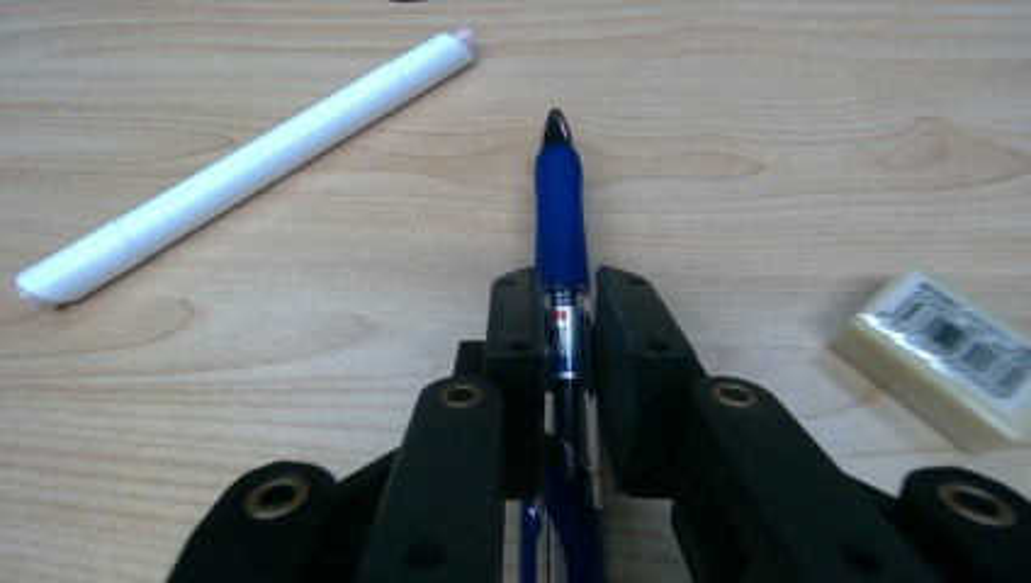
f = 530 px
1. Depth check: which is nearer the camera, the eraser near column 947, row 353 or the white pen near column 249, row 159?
The eraser
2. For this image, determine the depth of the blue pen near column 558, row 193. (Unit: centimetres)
11.9 centimetres
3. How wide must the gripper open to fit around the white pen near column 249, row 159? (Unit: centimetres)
1.4 centimetres
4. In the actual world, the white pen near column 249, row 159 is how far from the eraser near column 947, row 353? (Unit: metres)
0.175 metres
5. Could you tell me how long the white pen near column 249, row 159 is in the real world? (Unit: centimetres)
14.3 centimetres
